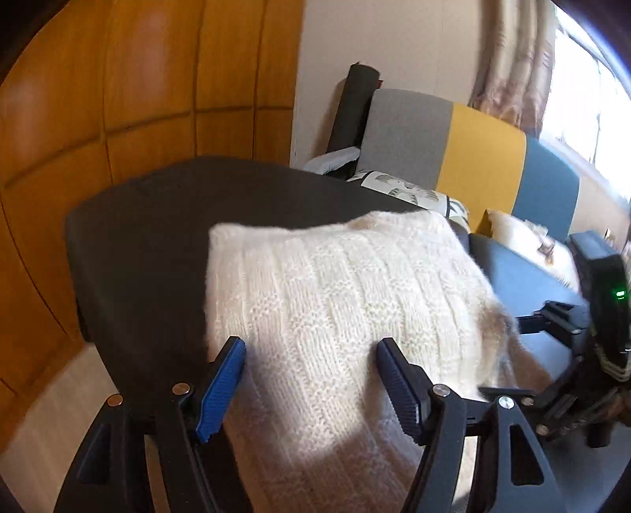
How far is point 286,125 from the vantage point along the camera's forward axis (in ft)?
4.100

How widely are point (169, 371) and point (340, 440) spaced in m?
0.137

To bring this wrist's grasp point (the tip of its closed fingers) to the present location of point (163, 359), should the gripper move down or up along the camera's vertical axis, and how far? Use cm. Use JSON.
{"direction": "down", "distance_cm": 3.3}

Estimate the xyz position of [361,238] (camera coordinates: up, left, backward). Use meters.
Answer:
(0.025, -0.035, -0.166)

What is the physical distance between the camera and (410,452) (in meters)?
0.078

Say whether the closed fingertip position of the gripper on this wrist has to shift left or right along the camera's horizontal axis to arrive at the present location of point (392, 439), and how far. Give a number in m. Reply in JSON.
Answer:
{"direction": "right", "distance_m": 0.036}

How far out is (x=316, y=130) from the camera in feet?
4.196

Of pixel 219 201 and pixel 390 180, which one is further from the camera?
pixel 390 180

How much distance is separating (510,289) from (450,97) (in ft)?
3.765

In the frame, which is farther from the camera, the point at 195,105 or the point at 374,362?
the point at 195,105

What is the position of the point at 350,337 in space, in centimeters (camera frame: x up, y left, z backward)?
(-2.9, -1.9, -11.0)

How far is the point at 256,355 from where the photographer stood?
106mm

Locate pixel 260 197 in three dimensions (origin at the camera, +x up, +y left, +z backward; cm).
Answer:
(13.8, 9.0, -41.3)

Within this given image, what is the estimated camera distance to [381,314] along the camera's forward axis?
0.392 ft

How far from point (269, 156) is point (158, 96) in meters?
0.767

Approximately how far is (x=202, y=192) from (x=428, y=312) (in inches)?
17.63

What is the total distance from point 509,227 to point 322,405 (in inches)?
39.16

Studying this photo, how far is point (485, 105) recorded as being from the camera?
71.3 centimetres

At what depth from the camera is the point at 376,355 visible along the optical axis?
106 millimetres

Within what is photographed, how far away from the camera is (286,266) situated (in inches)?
5.36

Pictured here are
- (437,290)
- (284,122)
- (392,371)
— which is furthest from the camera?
(284,122)

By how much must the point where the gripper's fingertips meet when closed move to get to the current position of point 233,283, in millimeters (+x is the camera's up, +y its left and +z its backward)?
(30, 43, -2)

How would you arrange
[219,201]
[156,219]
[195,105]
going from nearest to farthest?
1. [156,219]
2. [219,201]
3. [195,105]

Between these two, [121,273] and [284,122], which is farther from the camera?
[284,122]

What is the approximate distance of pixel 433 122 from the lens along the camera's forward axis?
79.0cm

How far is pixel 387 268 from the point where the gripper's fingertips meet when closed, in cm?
6.2

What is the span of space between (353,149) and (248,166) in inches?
22.74
